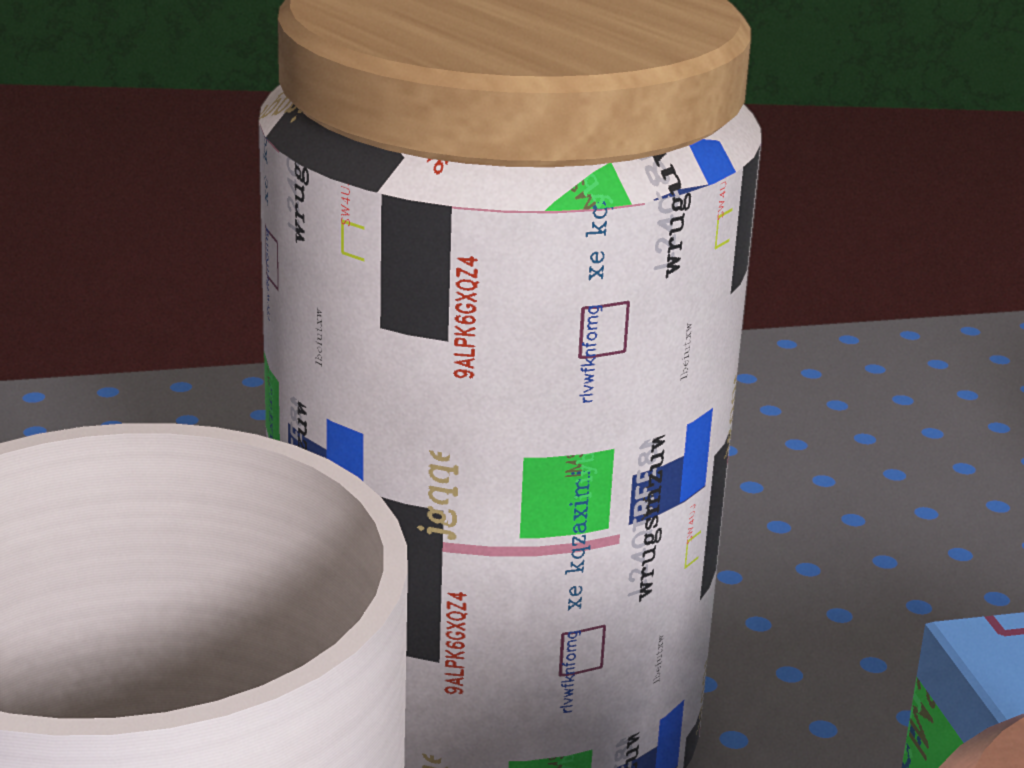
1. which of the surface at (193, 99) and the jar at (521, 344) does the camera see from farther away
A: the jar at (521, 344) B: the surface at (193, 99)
B
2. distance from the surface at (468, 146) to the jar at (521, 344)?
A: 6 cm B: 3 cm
B
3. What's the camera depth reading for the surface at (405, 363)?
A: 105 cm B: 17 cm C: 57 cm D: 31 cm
D
